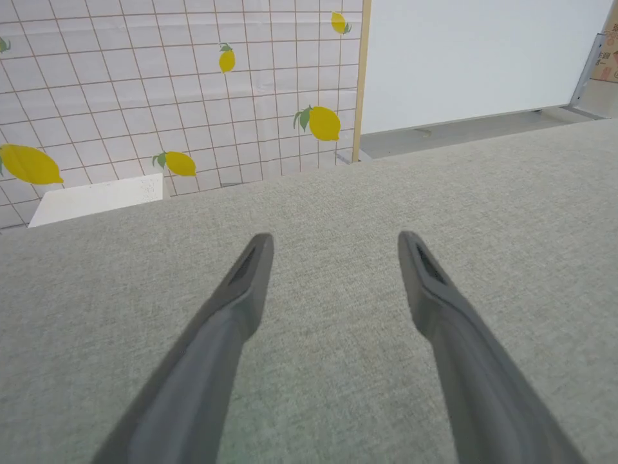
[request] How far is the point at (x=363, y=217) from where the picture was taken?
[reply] 189 mm.
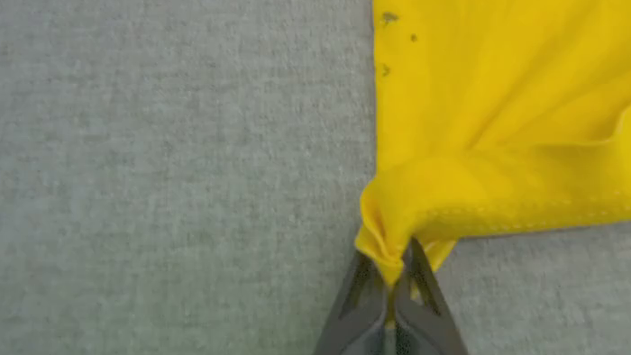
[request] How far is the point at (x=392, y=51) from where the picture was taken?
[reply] 120 mm.
